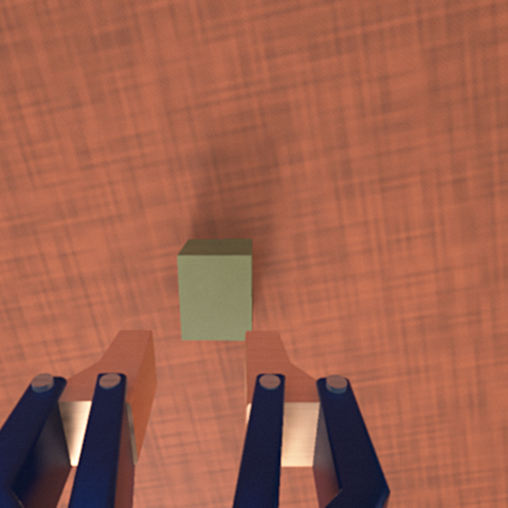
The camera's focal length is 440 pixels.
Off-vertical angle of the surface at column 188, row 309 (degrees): 90 degrees
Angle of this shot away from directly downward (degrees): 15 degrees
